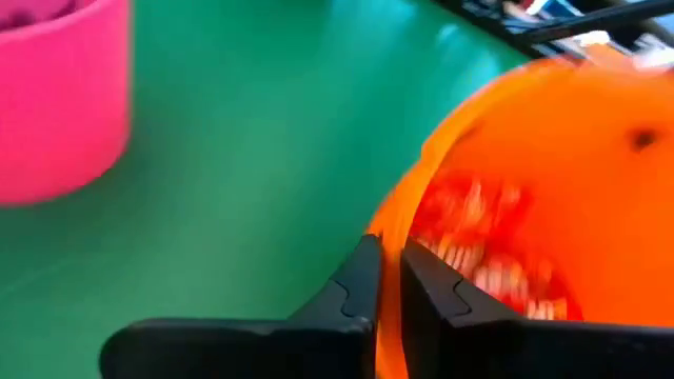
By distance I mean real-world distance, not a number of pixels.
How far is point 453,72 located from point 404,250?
0.393m

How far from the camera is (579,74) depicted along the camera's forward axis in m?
0.132

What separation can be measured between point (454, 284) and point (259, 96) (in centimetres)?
26.0

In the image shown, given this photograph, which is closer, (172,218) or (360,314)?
(360,314)

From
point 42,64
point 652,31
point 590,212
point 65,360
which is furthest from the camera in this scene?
point 652,31

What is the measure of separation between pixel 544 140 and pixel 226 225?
18.9cm

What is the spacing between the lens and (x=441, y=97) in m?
0.387

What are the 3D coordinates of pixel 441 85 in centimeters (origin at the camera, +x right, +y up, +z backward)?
(11.9, 12.6, -40.0)

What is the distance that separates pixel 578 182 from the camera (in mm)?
181

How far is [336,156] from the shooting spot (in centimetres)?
28.7

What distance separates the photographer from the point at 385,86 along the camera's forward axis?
0.361 metres

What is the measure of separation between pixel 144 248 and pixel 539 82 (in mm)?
215

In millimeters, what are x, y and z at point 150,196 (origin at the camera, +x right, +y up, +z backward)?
(-121, -2, -215)

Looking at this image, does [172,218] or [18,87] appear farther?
[172,218]

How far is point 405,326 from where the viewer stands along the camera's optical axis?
0.081 meters

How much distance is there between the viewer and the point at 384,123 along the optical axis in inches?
12.95

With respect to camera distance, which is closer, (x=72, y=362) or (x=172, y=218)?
(x=72, y=362)

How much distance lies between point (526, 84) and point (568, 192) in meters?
0.095

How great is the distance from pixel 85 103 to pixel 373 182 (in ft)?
0.647

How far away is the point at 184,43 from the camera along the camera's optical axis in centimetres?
29.4

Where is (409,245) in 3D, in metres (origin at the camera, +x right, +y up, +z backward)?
(0.019, -0.014, -0.094)

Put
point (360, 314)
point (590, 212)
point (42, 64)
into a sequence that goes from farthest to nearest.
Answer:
point (590, 212) > point (42, 64) > point (360, 314)

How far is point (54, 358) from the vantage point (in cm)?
16.0
